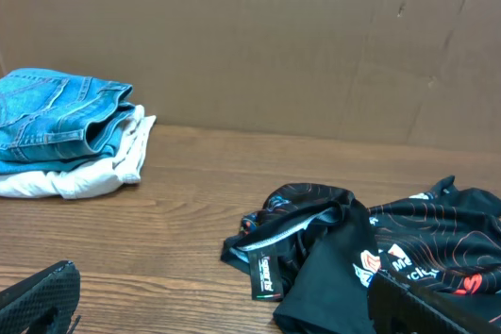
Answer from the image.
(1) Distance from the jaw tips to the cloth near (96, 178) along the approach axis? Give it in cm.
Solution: I'd say 26.2cm.
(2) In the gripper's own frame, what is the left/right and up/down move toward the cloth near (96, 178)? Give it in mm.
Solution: Move 160mm to the left and 102mm down.
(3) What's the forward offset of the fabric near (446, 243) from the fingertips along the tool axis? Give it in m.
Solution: About 0.202m along the axis.
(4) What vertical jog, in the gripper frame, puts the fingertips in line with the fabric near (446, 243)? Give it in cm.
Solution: Move 15.3cm down.
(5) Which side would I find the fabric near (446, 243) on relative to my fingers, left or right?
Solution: Easy: right.
